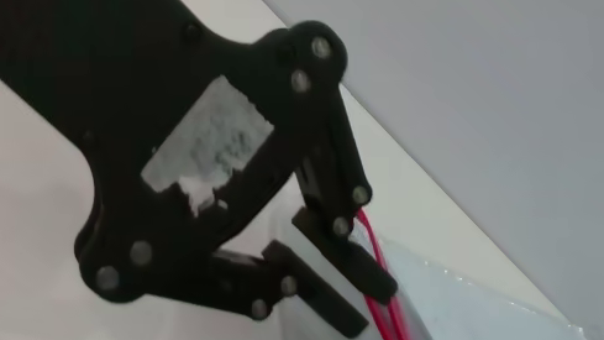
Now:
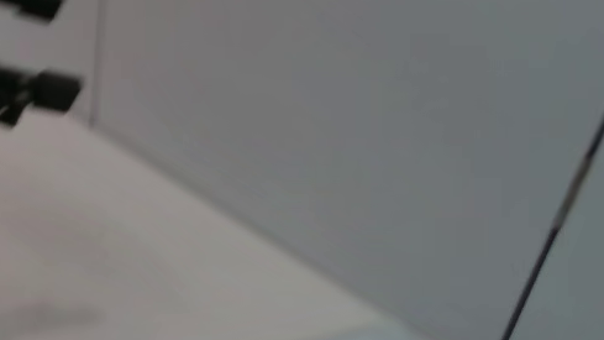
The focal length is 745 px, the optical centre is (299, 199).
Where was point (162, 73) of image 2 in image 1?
out of view
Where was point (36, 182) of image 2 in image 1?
hidden
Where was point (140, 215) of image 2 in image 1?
hidden
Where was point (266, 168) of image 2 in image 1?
[438, 90]
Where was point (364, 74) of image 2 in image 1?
[592, 13]
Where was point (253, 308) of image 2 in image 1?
[389, 237]
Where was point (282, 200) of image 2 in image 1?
[445, 130]
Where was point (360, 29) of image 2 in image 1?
out of view
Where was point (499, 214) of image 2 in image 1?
out of view
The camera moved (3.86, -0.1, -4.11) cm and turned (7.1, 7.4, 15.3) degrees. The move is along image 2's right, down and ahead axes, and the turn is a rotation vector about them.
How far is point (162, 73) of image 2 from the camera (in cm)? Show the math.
Match in image 1: out of view, so can't triangulate
Depth: about 60.4 cm
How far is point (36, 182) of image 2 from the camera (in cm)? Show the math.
Match in image 1: hidden, so can't triangulate
Depth: about 57.0 cm
